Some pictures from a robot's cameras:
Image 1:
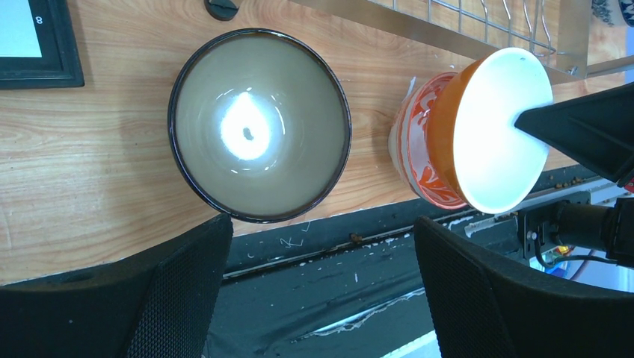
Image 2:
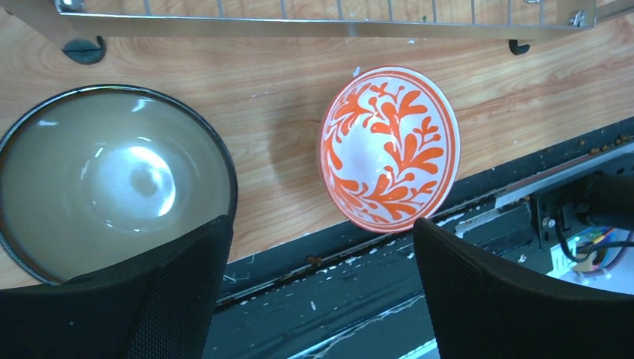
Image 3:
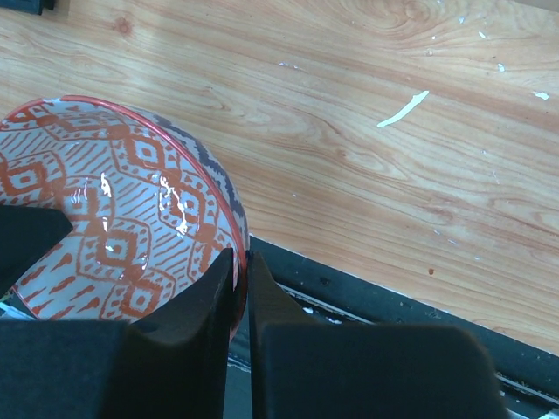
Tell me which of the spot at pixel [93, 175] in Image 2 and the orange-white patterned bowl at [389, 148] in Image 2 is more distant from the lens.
The orange-white patterned bowl at [389, 148] in Image 2 is further.

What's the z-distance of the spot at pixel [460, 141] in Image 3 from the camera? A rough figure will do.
The camera is 23 centimeters from the spot at pixel [460, 141] in Image 3.

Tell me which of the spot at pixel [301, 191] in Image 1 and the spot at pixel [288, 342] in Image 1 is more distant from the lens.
The spot at pixel [288, 342] in Image 1 is further away.

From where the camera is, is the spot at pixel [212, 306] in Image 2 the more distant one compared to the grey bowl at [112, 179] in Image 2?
No

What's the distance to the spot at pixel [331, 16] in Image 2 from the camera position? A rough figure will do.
The depth is 26 centimeters.

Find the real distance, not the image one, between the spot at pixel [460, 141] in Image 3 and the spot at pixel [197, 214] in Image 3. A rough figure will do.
It's about 16 centimeters.

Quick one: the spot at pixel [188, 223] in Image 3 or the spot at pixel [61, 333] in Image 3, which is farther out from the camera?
It would be the spot at pixel [188, 223] in Image 3.

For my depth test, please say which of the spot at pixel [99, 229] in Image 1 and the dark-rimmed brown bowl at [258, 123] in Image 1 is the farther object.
The dark-rimmed brown bowl at [258, 123] in Image 1, by depth.

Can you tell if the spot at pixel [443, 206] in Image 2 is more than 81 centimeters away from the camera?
No

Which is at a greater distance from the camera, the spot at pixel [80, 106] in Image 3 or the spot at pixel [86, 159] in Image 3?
It would be the spot at pixel [86, 159] in Image 3.

